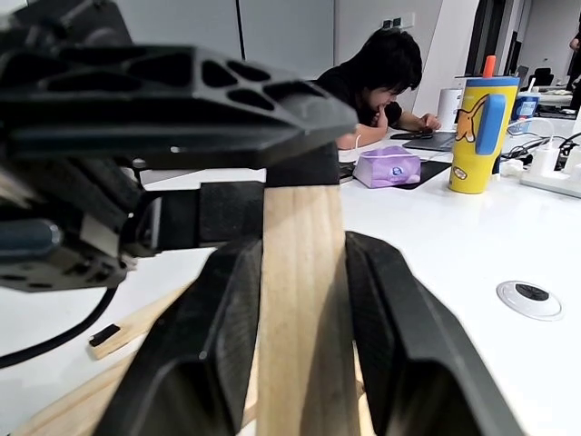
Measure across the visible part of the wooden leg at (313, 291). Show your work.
Actual size ≈ 2.7 cm
Edge pixels: (261, 291), (348, 291)
Apparent size = 348 − 261 = 87 px
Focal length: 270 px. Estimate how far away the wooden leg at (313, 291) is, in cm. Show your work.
Distance from the camera = focal length × actual size ÷ apparent size = 270 × 2.7 ÷ 87 = 8.4 cm
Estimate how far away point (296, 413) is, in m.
0.08
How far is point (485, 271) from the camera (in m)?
0.33
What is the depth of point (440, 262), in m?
0.35
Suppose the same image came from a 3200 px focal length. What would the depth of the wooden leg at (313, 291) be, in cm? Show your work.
Distance from the camera = focal length × actual size ÷ apparent size = 3200 × 2.7 ÷ 87 = 99.3 cm
